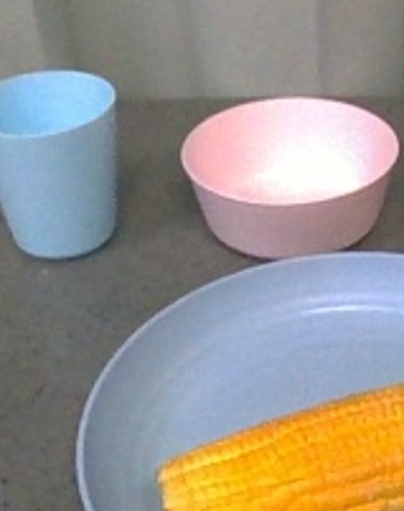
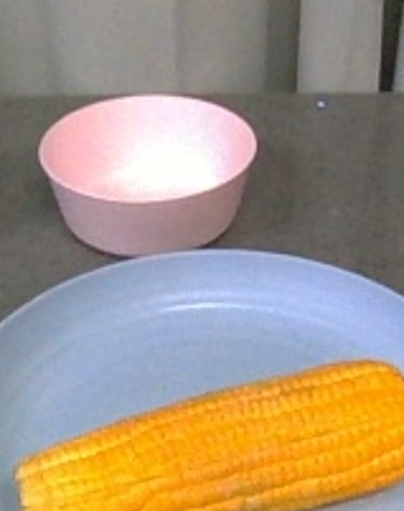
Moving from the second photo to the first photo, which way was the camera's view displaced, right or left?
left
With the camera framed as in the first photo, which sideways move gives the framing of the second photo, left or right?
right
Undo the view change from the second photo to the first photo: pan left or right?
right
